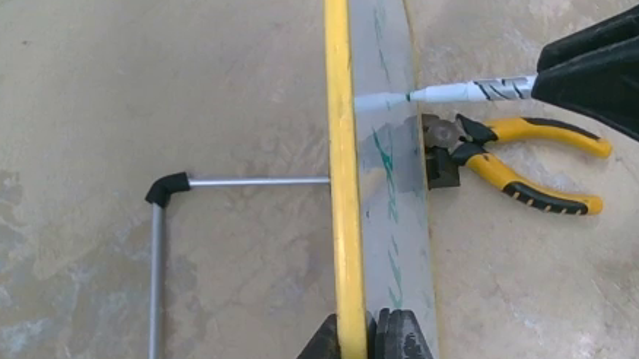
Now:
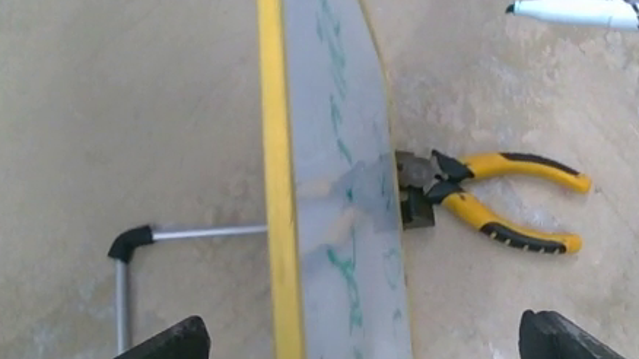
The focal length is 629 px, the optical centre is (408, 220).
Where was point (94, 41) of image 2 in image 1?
[138, 5]
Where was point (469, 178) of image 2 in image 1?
[492, 141]
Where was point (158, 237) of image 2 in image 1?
[194, 183]
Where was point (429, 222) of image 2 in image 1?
[454, 181]
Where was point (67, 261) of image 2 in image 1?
[106, 206]
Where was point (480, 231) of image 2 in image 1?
[503, 191]
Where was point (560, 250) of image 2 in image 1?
[582, 211]
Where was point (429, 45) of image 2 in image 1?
[456, 18]
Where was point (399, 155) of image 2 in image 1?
[425, 118]
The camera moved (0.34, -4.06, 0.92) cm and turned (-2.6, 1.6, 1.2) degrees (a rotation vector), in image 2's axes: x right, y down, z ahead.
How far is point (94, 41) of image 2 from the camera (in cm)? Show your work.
In image 1: (138, 5)
Lens distortion: small
Without the rotation = (138, 5) rotated by (2.6, -1.6, -1.2) degrees = (107, -24)
Parallax in y = -24 - 41 = -65 px
Pixels from centre = -24 - 220 = -244 px
Depth = (focal length · move down - pixels from centre · move ahead) / parallax = (629 · (-4.06) - (-244) · 0.92) / (-65) = (-2553.74 - (-224.48)) / (-65) = -2329.26 / (-65) = 35.8 cm
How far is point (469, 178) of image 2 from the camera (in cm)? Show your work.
In image 1: (492, 141)
Lens distortion: small
Without the rotation = (492, 141) rotated by (2.6, -1.6, -1.2) degrees = (473, 111)
Parallax in y = 111 - 178 = -67 px
Pixels from centre = 111 - 220 = -109 px
Depth = (focal length · move down - pixels from centre · move ahead) / parallax = (629 · (-4.06) - (-109) · 0.92) / (-67) = (-2553.74 - (-100.28)) / (-67) = -2453.46 / (-67) = 36.6 cm
